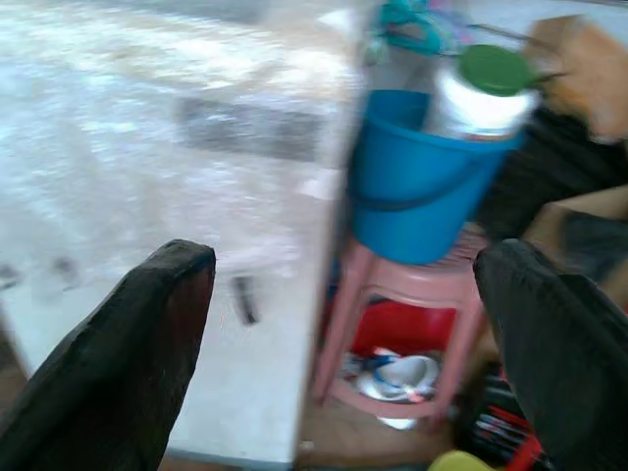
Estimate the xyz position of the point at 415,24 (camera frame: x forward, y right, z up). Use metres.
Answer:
(0.666, 0.173, 0.348)

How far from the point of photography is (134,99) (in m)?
0.37

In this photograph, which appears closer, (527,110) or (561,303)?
(561,303)

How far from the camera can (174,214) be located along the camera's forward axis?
0.43 metres

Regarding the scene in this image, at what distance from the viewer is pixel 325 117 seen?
378mm

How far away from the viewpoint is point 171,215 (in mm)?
427

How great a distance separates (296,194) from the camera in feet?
1.34

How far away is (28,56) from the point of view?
36.9cm

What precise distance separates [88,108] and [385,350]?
69.8 cm

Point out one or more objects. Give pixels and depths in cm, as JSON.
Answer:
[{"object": "washer wall", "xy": [148, 167], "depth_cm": 40.3}]

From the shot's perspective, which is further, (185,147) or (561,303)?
(185,147)

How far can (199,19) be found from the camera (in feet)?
1.16

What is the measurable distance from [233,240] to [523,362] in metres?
0.38

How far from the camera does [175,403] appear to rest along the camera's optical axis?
8.1cm

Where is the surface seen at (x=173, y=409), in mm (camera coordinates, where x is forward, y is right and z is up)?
(80, -28, -36)

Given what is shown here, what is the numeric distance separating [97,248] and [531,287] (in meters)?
0.48

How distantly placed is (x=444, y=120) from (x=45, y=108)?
0.47 metres

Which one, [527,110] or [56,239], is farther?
[527,110]
